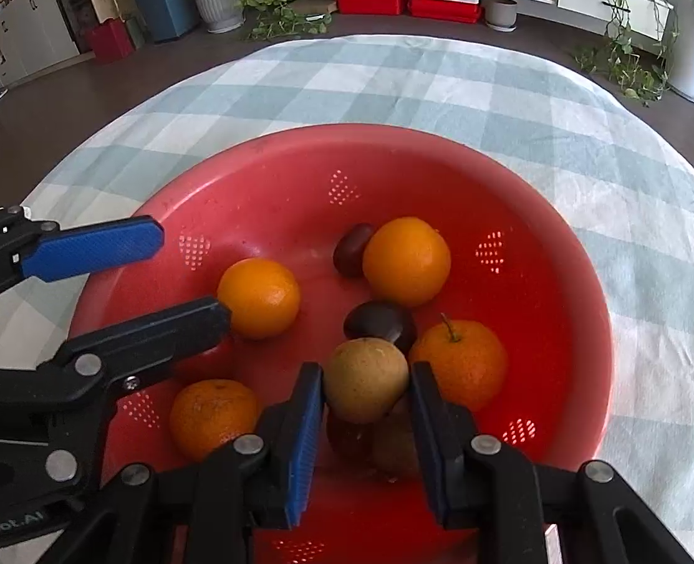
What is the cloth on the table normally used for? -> Covering and protecting the table
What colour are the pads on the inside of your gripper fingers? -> The pads on the gripper fingers are blue.
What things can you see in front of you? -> I can see a red bowl with small holes holding orange citrus fruits, dark oval items and a round tan item, on a table with a checked cloth, with plants and containers in the background.
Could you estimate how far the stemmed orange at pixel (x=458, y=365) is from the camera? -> 13.0 centimeters
